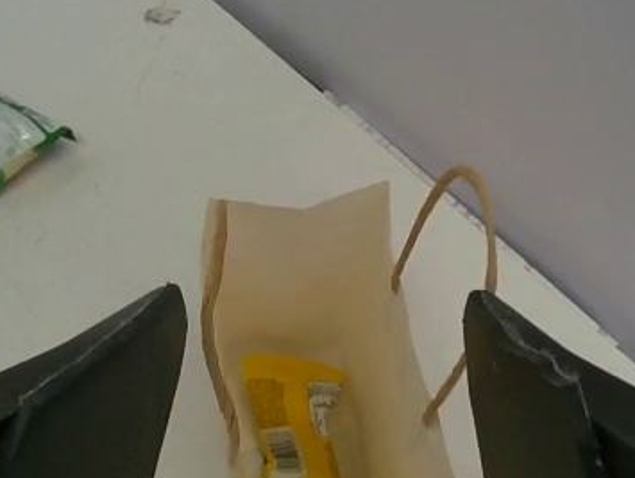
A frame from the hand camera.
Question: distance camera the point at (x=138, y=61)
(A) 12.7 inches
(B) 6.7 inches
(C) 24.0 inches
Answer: (C) 24.0 inches

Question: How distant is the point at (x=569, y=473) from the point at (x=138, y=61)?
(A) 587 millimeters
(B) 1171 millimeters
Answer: (A) 587 millimeters

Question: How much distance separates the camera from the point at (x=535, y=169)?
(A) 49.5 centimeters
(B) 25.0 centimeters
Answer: (A) 49.5 centimeters

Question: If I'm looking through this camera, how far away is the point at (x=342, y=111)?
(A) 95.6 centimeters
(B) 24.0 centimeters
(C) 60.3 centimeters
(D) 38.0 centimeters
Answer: (C) 60.3 centimeters

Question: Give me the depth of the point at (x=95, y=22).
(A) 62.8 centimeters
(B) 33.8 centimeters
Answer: (A) 62.8 centimeters

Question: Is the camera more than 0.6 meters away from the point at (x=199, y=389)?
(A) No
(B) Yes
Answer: (A) No

